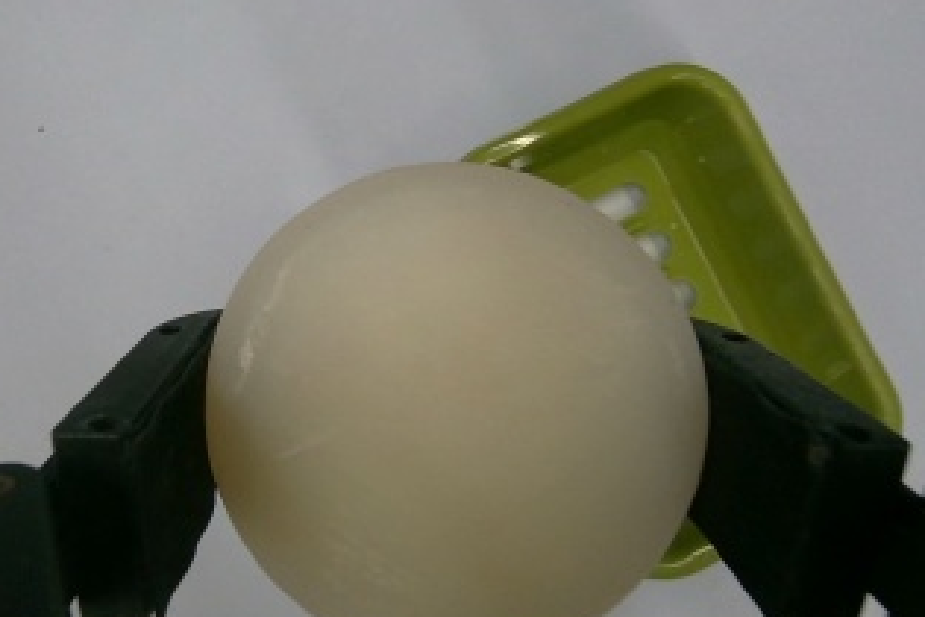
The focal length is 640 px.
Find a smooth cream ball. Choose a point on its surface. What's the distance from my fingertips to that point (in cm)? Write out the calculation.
Where the fingertips would meet: pixel (428, 339), depth ≈ 11.2 cm
Smooth cream ball: pixel (459, 392), depth ≈ 7.4 cm
Ahead = object depth - fingertip depth = 7.4 - 11.2 = -3.8 cm
Right of the fingertips ≈ 0.1 cm
Down from the fingertips ≈ 0.4 cm
Total distance = √(ahead² + right² + down²) = √((-3.8)² + 0.1² + 0.4²) = 3.8 cm
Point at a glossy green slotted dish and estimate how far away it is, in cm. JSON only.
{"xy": [662, 133], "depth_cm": 19.5}
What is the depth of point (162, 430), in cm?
7.0
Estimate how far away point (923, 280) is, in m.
0.207
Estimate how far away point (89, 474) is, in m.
0.064
